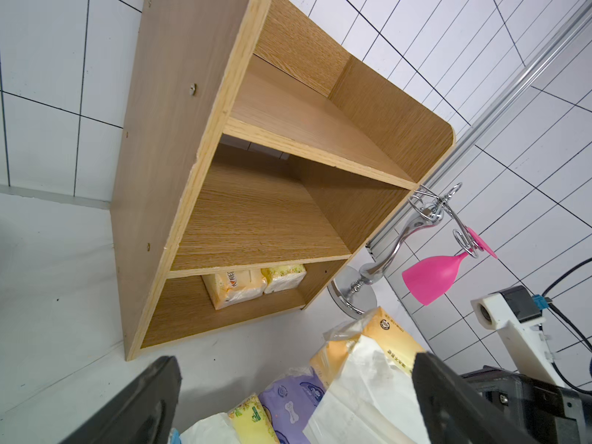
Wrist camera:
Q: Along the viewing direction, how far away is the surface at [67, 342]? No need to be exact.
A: Roughly 28 cm
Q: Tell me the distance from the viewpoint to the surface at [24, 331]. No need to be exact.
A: Roughly 27 cm
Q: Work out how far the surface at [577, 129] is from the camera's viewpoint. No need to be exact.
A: Roughly 58 cm
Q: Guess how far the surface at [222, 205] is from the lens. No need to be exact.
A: Roughly 34 cm
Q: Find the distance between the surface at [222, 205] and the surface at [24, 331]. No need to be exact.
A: Roughly 26 cm
